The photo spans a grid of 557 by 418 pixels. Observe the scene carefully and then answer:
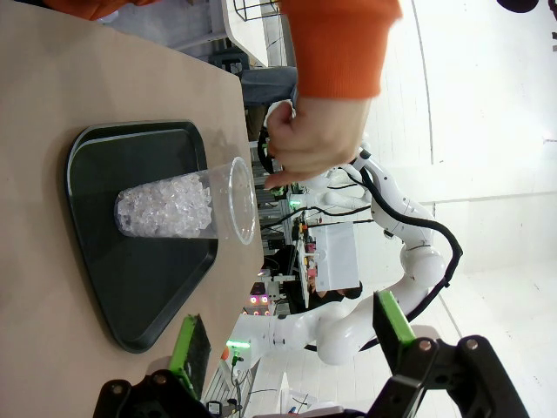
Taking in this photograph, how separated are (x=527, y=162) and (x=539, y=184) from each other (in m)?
0.41

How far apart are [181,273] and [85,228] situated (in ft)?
0.73

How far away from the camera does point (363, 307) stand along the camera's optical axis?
0.85 m

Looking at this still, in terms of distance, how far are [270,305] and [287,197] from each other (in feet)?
3.65

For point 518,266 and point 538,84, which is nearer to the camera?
point 538,84

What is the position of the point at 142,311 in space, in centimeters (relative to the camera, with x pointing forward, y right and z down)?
(36.6, -18.5, 11.0)

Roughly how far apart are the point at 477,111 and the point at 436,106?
61.5 centimetres

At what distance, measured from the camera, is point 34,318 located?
19.8 centimetres

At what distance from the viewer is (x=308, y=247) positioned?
9.404 feet

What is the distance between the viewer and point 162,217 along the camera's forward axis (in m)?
0.31

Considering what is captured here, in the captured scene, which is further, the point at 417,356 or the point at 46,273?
the point at 46,273

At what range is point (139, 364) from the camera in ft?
1.13

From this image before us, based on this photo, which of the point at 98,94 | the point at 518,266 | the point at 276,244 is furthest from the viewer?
the point at 518,266

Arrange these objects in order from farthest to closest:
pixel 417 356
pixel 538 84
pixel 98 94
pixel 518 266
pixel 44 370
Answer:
pixel 518 266 → pixel 538 84 → pixel 98 94 → pixel 44 370 → pixel 417 356

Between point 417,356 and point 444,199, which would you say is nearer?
point 417,356

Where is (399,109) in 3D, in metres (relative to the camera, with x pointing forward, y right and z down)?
(3.695, 1.479, -1.513)

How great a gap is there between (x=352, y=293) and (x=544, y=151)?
12.070 ft

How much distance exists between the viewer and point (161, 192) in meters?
0.31

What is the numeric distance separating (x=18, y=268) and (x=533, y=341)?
3971 mm

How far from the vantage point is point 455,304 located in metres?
3.60

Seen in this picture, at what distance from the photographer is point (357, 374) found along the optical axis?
114.74 inches

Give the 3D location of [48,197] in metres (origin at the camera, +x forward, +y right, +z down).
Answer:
(0.226, -0.214, -0.026)

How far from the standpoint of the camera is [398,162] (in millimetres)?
3937
